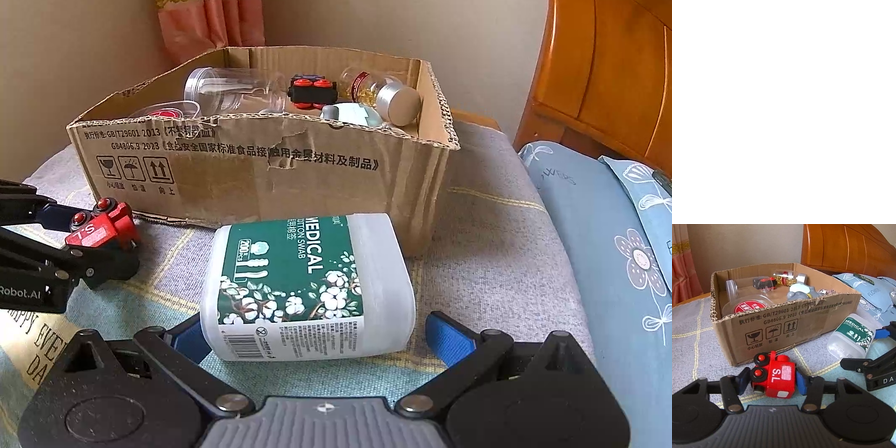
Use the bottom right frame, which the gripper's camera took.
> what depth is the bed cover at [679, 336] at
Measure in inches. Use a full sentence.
From where the picture was taken, the bed cover at [679, 336] is about 7.5 in away.
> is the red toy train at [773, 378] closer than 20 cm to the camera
yep
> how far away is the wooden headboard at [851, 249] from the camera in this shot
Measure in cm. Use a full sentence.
The estimated depth of the wooden headboard at [851, 249] from the camera is 74.5 cm.
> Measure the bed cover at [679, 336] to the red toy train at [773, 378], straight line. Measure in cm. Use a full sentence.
A straight line from the bed cover at [679, 336] to the red toy train at [773, 378] would be 20.9 cm long.
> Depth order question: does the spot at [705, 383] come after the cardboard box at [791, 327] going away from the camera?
nope
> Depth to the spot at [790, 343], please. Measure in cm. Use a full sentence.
The distance from the camera to the spot at [790, 343] is 18.7 cm.
